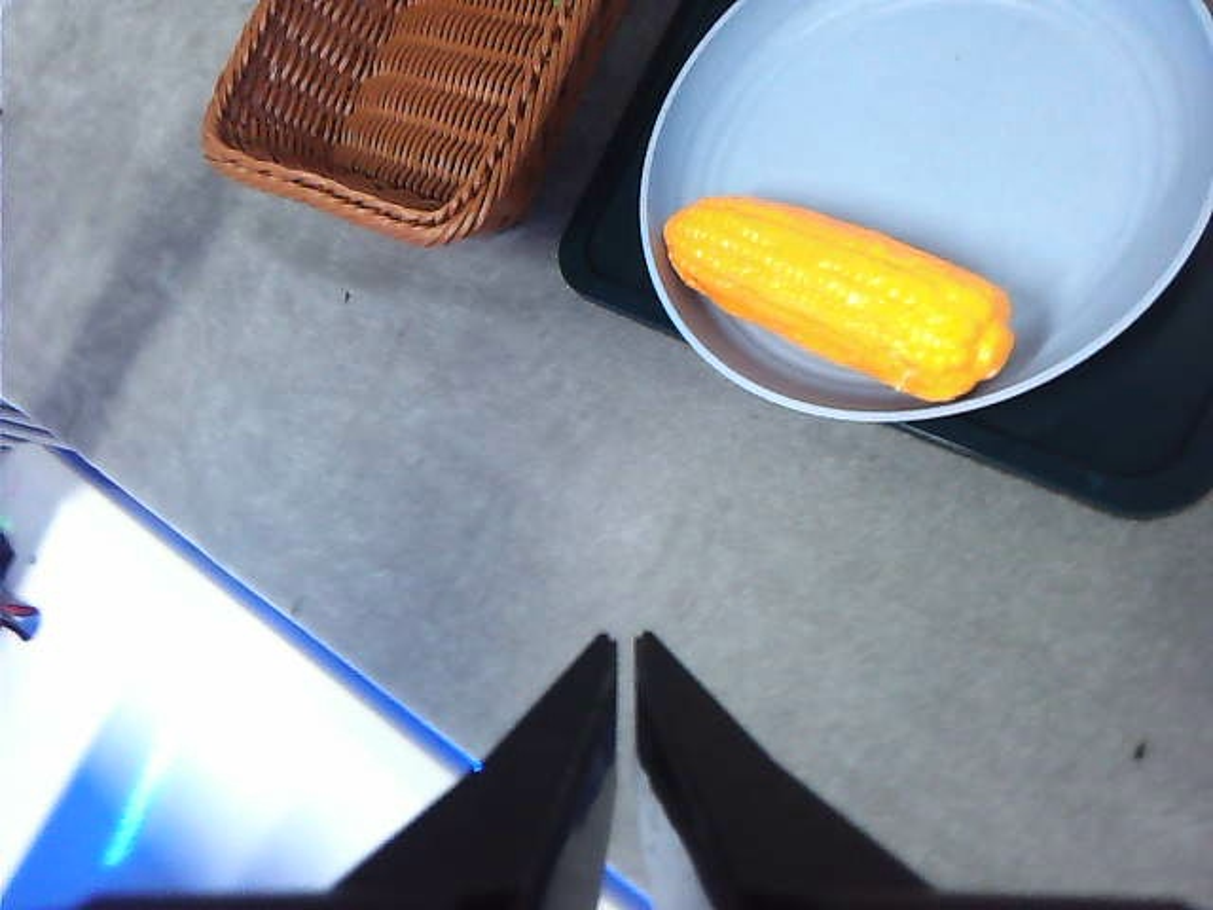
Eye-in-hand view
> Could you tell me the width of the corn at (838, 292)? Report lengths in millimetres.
45 millimetres
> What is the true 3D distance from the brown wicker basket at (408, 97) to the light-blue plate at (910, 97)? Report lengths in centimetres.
I'd say 25.4 centimetres.
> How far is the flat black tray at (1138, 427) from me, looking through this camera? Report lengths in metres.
0.279 metres or so.
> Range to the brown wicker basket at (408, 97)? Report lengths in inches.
About 17.6 inches from the camera.
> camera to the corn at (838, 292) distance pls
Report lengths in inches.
Its depth is about 11.3 inches.
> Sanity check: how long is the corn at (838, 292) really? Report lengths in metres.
Looks like 0.132 metres.
